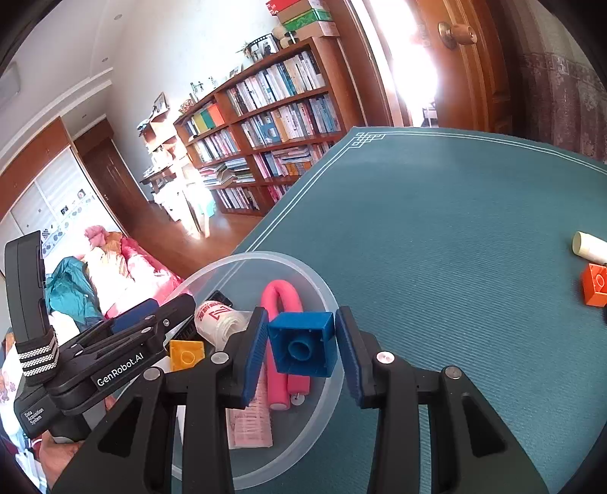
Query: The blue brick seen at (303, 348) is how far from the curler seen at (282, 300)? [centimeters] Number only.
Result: 8.5
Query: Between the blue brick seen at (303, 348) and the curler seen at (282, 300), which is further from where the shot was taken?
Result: curler
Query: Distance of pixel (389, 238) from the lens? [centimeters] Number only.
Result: 22.3
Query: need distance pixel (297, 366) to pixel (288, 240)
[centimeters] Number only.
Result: 18.9
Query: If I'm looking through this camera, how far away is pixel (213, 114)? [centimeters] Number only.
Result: 144.4
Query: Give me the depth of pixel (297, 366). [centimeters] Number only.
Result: 11.4
